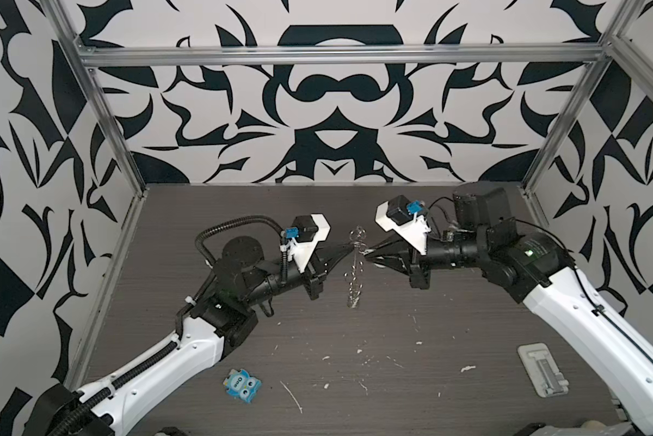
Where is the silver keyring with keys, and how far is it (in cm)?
(376, 309), 97.3 cm
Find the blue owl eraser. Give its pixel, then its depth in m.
(240, 383), 0.850 m
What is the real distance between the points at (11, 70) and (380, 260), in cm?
75.6
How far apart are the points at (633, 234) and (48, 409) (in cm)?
106.5
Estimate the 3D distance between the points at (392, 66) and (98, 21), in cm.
66.9
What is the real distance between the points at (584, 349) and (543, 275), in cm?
9.1
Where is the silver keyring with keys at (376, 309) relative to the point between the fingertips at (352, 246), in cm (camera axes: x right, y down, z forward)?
8.1, 16.3, 27.6
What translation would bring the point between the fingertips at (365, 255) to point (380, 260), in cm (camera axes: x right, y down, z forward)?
2.3, 0.6, -0.9
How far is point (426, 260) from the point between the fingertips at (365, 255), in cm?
10.7
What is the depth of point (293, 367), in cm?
89.2
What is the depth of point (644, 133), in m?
0.846
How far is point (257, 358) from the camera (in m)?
0.905
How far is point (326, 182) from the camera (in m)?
1.267
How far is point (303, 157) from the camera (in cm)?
120.5
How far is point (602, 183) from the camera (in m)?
0.973
